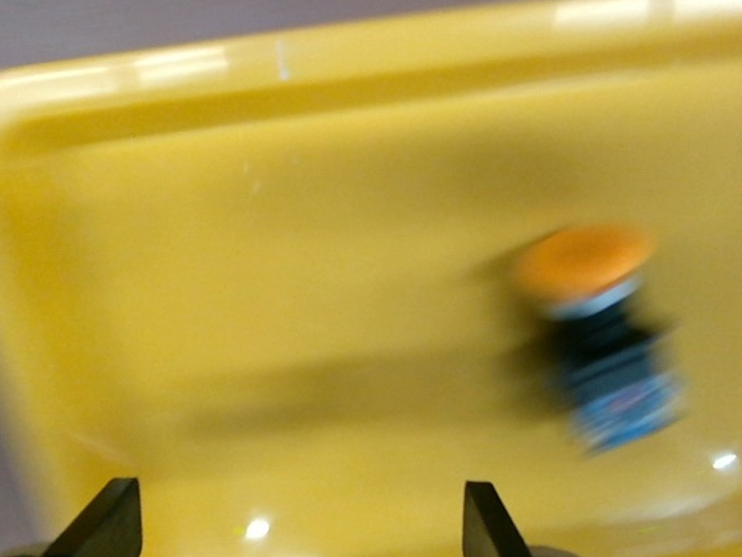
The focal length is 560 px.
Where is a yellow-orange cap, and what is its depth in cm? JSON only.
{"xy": [578, 262], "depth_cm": 19.1}
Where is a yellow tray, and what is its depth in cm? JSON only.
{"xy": [225, 257], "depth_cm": 19.9}
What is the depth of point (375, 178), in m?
0.193
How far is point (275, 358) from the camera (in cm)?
21.3
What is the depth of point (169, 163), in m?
0.187
